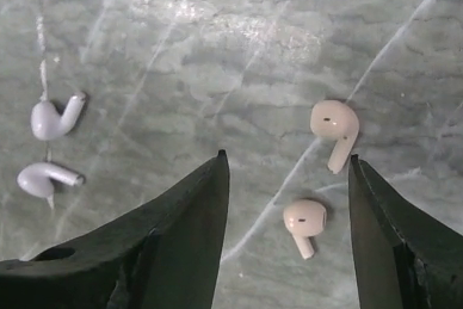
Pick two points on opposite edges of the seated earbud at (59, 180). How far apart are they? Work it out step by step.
Real size ≈ 3.3 cm
Opposite edges: (17, 180), (84, 180)
Size in the image = 84 − 17 = 67 px
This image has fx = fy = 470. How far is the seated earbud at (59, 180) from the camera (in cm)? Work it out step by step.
Depth = focal length × real size ÷ size in the image = 470 × 3.3 ÷ 67 = 23.1 cm
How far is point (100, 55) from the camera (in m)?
0.207
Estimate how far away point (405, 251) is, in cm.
7.6
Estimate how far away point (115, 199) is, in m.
0.238
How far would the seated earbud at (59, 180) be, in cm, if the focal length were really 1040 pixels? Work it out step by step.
Depth = focal length × real size ÷ size in the image = 1040 × 3.3 ÷ 67 = 51.2 cm
